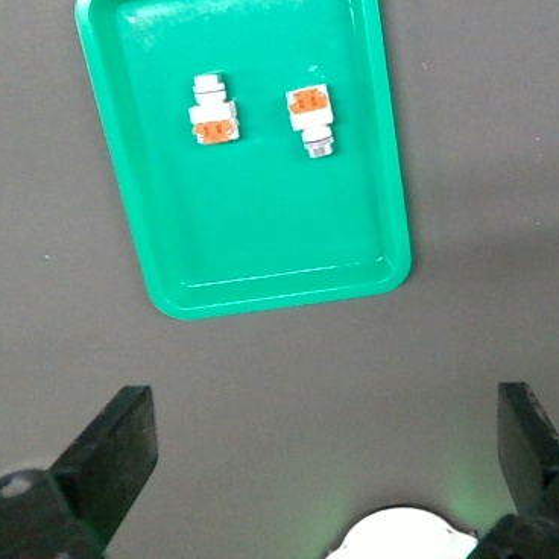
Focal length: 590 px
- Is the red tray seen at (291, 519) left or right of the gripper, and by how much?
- I don't see a red tray.
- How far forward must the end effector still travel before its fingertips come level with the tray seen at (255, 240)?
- ~0.435 m
